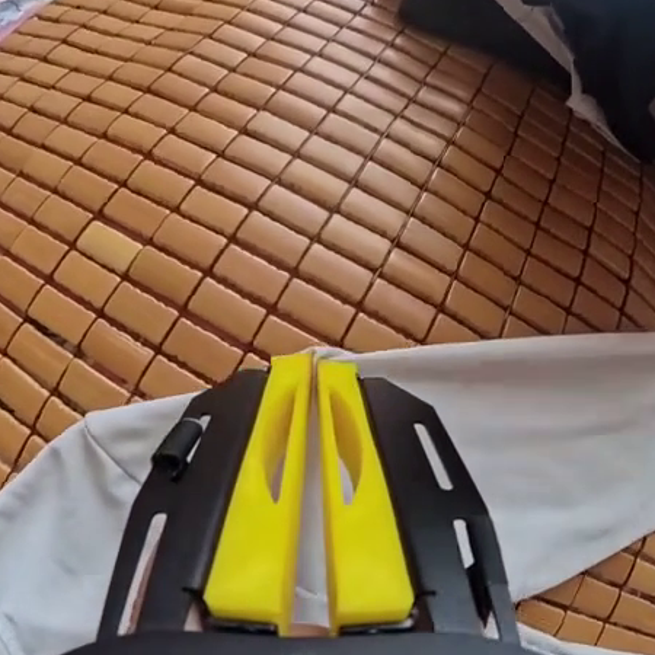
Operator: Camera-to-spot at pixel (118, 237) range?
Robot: It's about 22.6cm away.
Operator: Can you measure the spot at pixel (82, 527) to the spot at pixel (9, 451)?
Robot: The distance is about 6.3cm.
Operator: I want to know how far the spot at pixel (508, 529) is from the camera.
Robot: It's 19.7cm away.
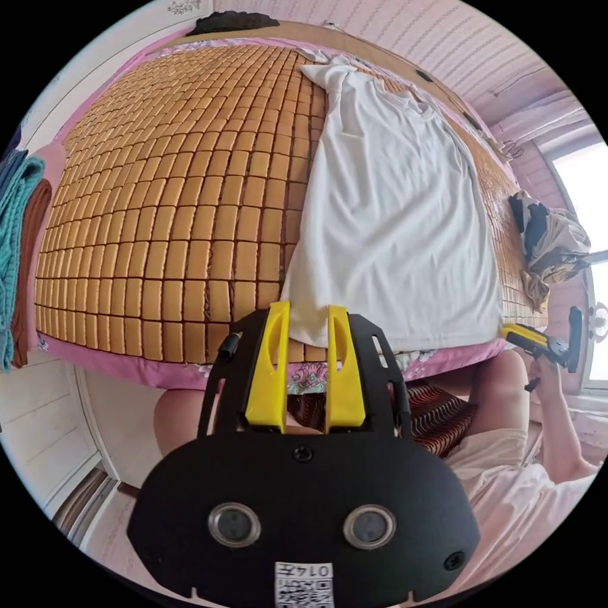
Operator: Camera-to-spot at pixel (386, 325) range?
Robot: It's about 23.0cm away.
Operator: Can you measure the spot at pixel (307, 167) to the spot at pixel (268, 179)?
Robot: The distance is about 5.8cm.
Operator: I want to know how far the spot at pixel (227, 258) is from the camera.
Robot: It's 19.2cm away.
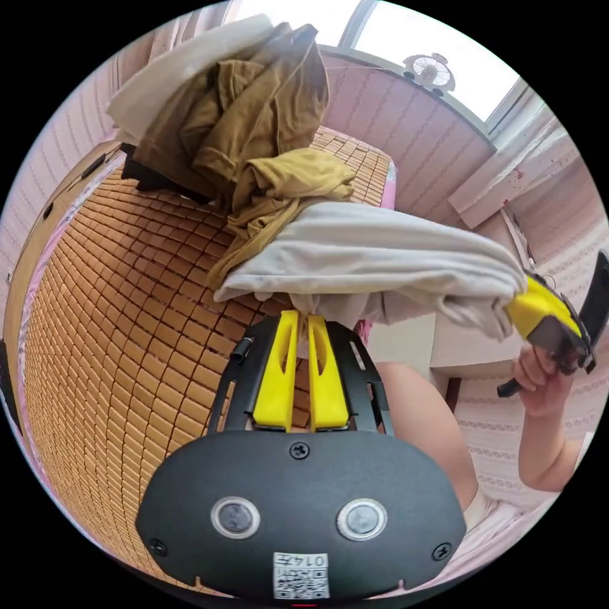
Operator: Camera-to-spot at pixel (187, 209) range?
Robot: It's about 28.3cm away.
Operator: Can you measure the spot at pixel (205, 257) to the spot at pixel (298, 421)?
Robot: The distance is about 29.2cm.
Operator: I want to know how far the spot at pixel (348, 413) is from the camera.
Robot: It's 6.4cm away.
